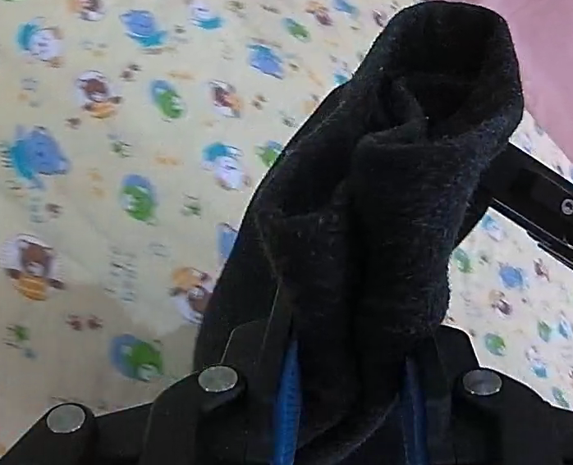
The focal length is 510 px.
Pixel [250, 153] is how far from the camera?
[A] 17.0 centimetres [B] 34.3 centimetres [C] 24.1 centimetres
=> B
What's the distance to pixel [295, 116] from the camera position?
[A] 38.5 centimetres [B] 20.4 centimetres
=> A
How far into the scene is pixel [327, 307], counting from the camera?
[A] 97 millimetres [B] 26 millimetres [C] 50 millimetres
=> A
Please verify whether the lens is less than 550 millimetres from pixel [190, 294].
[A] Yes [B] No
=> A
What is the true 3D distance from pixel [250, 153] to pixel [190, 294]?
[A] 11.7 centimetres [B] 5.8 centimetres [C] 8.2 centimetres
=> A
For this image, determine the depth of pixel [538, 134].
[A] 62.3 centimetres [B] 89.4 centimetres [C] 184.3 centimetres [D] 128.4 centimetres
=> A
